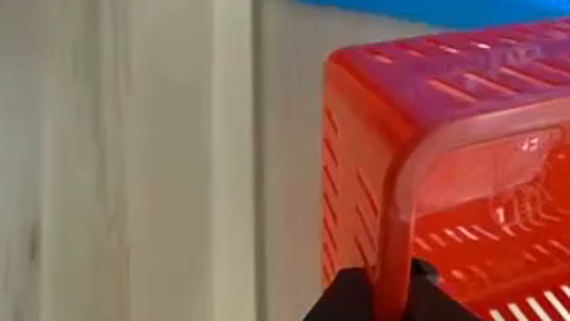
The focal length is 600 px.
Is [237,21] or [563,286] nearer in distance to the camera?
[563,286]

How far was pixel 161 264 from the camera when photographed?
13.15 inches

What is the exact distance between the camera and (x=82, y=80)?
332 millimetres

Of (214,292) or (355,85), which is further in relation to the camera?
(214,292)

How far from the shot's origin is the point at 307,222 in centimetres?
20.7

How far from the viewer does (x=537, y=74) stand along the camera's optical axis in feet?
0.323

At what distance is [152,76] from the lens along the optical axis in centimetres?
34.6

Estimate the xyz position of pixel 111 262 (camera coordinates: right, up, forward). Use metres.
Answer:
(-0.093, -0.055, 0.325)

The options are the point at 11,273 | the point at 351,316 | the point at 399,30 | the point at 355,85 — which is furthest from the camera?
the point at 11,273

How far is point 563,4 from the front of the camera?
266mm

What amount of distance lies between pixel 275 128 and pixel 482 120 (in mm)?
130

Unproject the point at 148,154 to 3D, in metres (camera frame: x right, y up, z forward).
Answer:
(-0.076, 0.003, 0.340)

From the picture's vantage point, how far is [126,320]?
32.4 centimetres

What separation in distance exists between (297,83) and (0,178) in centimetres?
18.1

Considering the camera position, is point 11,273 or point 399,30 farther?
point 11,273

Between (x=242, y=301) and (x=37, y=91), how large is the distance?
0.160m

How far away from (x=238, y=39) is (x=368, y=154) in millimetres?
285

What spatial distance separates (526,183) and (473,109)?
0.106 metres

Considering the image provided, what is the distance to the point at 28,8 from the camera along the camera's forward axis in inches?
12.88

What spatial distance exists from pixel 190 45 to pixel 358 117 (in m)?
0.273

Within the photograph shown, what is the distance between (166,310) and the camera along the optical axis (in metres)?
0.332

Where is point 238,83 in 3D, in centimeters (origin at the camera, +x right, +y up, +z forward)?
(-2.7, 4.6, 36.5)

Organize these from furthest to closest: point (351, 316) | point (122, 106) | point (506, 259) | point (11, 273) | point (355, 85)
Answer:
point (122, 106) > point (11, 273) > point (506, 259) > point (355, 85) > point (351, 316)
